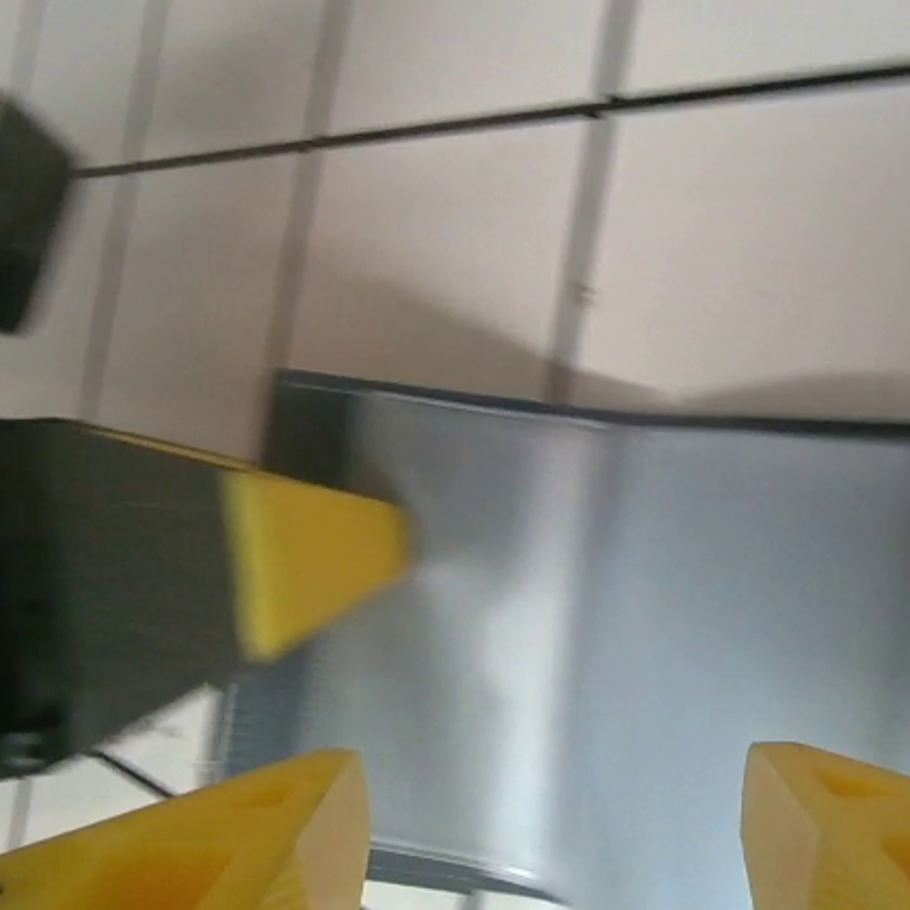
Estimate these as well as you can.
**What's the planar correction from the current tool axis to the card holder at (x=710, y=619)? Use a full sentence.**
To center the card holder at (x=710, y=619) on the tool axis, the gripper moves 1.2 inches to the right and 0.8 inches down.

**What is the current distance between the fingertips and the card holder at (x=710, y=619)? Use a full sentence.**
The straight-line distance between the gripper tips and the card holder at (x=710, y=619) is 2.7 inches.

